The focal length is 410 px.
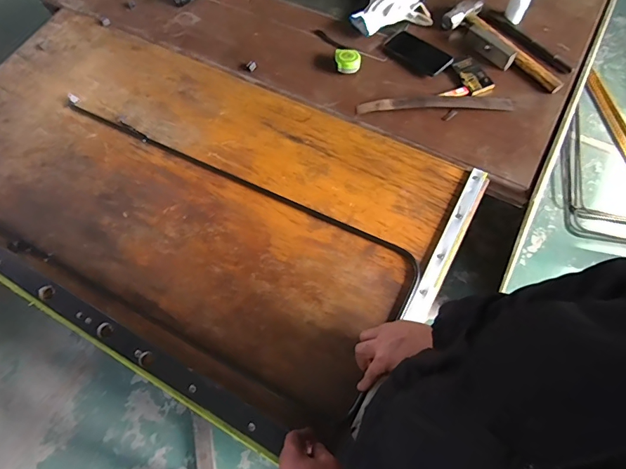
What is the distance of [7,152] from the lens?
91.5cm

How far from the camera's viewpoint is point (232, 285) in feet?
2.495

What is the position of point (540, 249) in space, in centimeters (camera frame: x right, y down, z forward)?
(85.5, 5.7, 153.5)

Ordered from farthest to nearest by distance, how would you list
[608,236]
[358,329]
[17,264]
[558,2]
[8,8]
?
[8,8], [608,236], [558,2], [17,264], [358,329]

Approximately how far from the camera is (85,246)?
0.805 meters

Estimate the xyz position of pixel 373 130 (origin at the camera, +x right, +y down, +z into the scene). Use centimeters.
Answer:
(12.9, -22.2, 87.3)

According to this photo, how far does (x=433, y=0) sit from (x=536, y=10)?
26.2cm

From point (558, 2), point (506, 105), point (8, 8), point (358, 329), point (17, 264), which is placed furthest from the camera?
point (8, 8)

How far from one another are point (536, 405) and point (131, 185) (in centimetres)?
83.2

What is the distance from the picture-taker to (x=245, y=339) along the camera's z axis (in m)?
0.716

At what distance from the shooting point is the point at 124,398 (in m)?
1.373

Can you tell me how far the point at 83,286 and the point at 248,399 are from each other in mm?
385

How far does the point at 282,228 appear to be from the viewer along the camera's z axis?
80.3 cm

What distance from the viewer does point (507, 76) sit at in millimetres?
902

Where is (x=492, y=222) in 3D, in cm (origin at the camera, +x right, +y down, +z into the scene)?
(67.6, -4.3, 153.5)

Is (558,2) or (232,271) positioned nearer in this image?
(232,271)

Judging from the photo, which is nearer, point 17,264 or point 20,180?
point 17,264

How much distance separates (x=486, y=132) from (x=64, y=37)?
1074 mm

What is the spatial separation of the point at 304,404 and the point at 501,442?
0.463m

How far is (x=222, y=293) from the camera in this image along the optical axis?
0.755 m

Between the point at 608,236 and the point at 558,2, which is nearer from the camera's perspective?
the point at 558,2

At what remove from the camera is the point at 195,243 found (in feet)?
2.619

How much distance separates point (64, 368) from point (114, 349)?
85.6 cm
